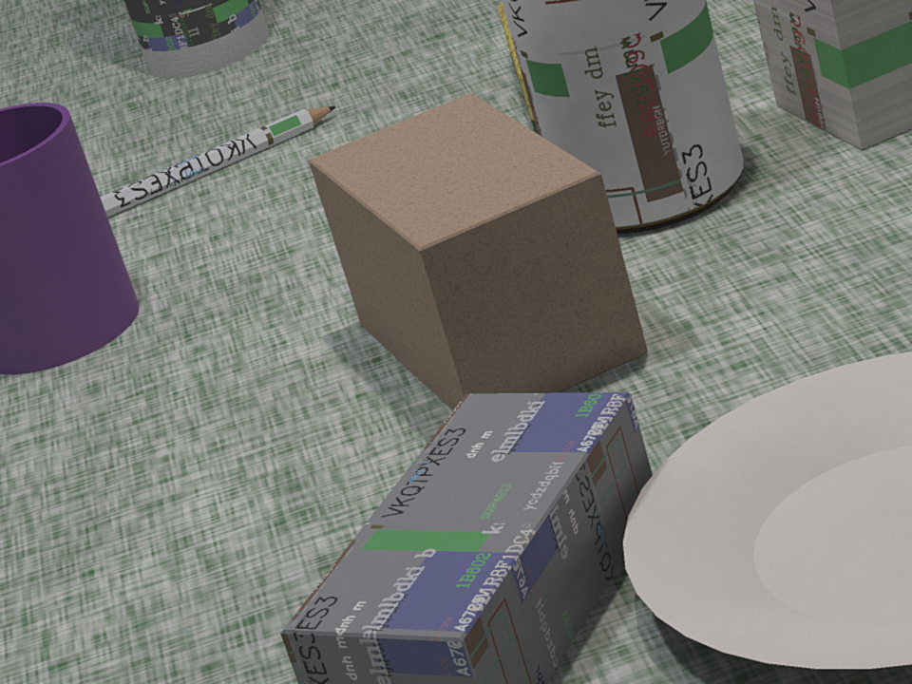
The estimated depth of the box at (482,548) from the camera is 678 mm.
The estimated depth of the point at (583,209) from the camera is 812 mm.
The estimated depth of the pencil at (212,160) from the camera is 1099 mm.
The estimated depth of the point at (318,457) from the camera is 838 mm.
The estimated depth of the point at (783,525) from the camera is 716 mm.
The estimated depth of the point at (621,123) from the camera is 903 mm.
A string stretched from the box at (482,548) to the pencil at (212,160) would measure 458 mm.
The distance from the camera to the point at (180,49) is 1224 mm.
